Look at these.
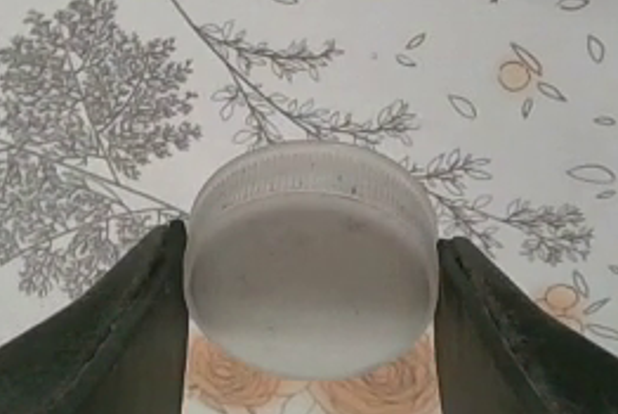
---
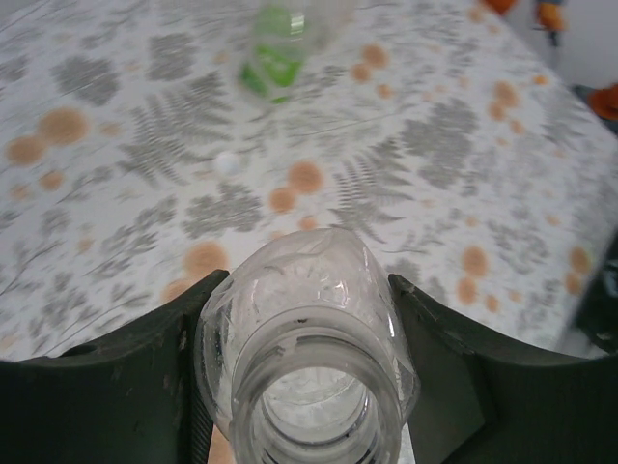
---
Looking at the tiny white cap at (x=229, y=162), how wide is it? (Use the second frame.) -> 3.0 centimetres
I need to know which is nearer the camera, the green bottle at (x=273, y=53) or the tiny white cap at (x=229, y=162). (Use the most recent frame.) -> the green bottle
